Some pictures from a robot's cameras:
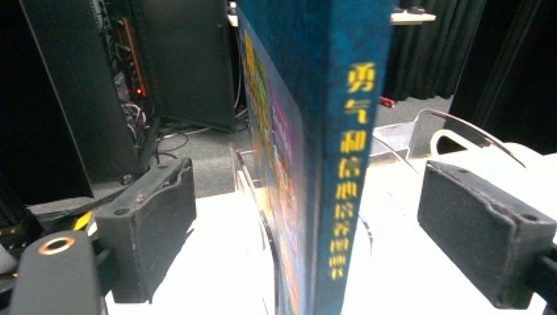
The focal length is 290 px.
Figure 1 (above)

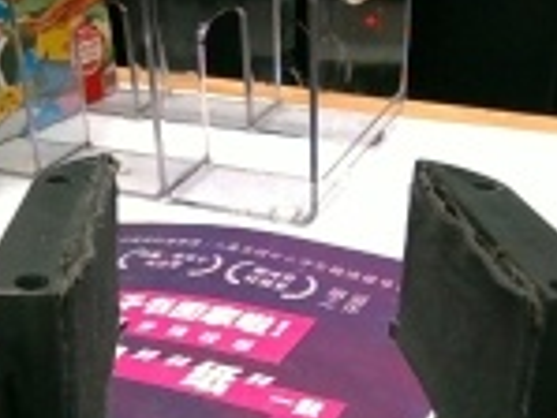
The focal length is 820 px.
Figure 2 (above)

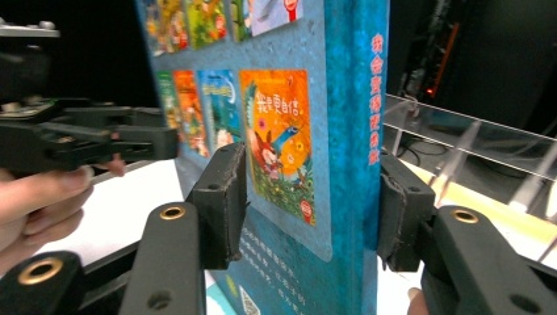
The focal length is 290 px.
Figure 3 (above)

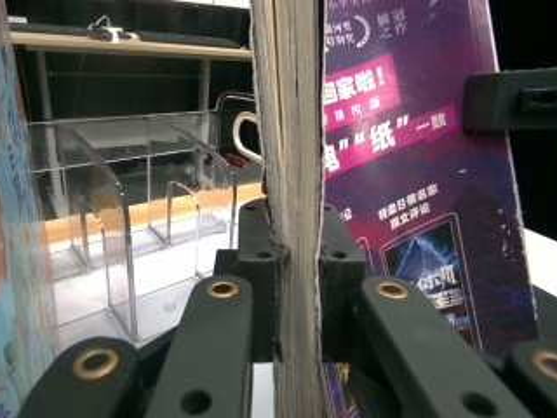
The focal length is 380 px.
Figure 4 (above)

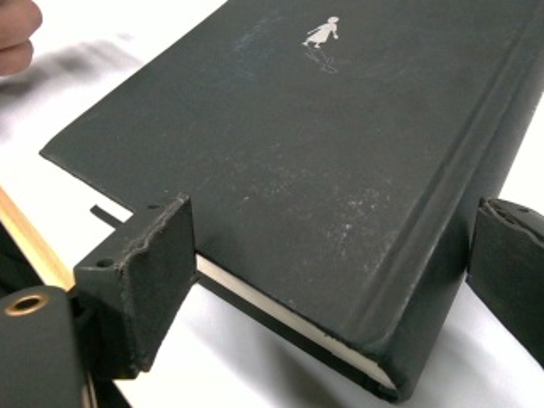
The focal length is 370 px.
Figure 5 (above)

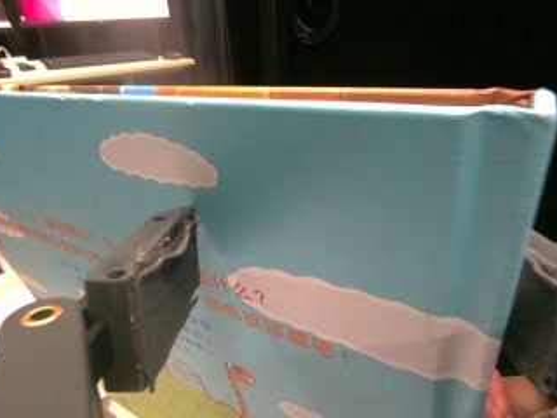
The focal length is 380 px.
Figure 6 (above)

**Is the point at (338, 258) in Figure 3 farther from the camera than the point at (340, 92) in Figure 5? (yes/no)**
No.

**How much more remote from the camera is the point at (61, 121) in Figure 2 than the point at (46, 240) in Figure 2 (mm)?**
374

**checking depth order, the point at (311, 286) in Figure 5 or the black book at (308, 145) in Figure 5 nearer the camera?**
point at (311, 286) in Figure 5

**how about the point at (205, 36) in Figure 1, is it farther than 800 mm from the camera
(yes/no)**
Yes.

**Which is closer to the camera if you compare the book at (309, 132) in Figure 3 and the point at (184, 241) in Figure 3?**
point at (184, 241) in Figure 3

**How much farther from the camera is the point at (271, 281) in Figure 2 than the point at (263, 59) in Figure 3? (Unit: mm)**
158

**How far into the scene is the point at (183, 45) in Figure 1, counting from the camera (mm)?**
1534

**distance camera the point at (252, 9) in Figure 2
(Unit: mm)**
450

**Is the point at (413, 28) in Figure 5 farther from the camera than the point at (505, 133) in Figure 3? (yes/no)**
No.

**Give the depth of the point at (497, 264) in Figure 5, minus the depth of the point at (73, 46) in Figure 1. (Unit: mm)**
-1001

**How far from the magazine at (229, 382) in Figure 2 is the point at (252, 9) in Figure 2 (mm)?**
290

